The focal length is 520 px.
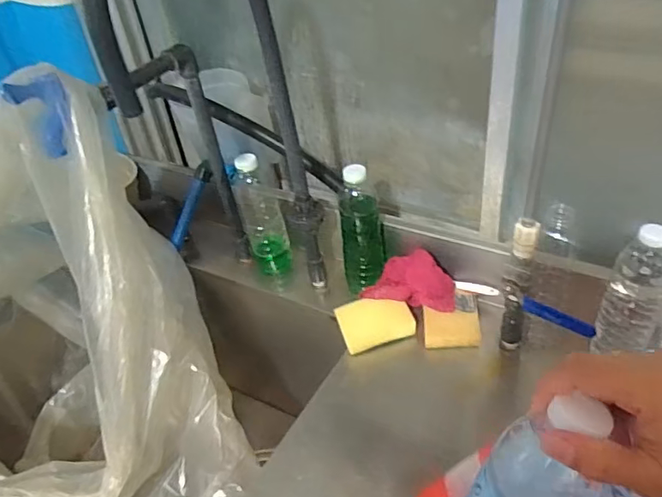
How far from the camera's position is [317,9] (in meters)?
0.79

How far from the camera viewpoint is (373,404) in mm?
692

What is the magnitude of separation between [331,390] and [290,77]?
51.0 cm

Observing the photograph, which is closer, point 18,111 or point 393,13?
point 18,111

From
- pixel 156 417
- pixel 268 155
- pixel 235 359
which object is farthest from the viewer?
pixel 235 359

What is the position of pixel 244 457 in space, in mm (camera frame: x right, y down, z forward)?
(-112, 273, 699)

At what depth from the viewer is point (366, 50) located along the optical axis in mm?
786

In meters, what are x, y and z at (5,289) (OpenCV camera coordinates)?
(-0.480, 0.060, 0.822)

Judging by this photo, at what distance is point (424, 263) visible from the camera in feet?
2.33

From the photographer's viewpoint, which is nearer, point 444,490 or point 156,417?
point 444,490

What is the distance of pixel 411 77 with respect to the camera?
0.76m

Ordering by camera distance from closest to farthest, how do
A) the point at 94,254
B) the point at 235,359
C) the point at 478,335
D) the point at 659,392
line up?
the point at 659,392, the point at 94,254, the point at 478,335, the point at 235,359

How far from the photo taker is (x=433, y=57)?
2.384ft

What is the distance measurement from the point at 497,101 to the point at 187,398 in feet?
1.82

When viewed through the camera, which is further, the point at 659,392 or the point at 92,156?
the point at 92,156

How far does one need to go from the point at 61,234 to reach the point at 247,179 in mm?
282

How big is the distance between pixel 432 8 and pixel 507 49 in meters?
0.13

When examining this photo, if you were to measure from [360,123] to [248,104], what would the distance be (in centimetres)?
18.4

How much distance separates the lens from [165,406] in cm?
64.5

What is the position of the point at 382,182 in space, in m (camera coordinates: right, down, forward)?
(0.092, -0.116, 0.921)

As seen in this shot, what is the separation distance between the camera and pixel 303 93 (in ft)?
2.94

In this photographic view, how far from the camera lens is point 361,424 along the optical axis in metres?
0.68

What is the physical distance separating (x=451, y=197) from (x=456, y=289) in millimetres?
179
